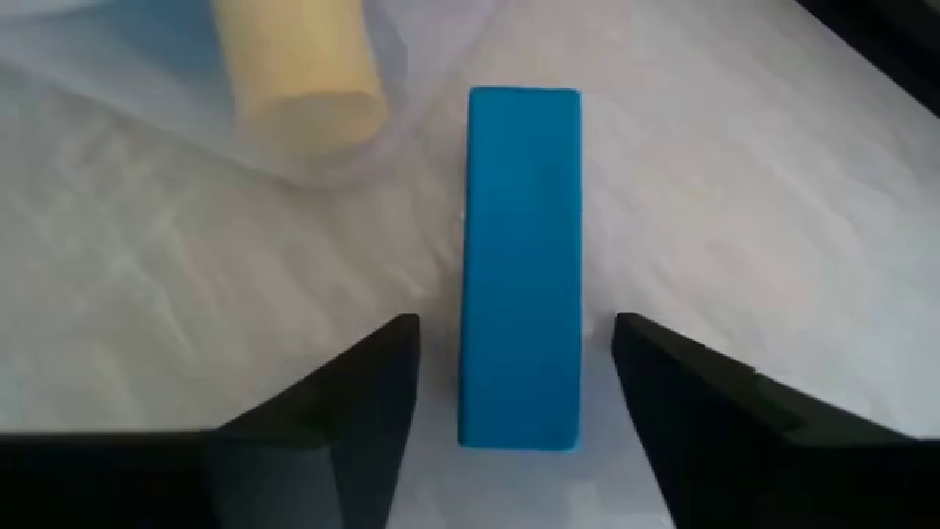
- the blue bar block end-to-end length: 7 cm.
- grip width for the blue bar block: 2 cm.
- depth of the blue bar block: 9 cm.
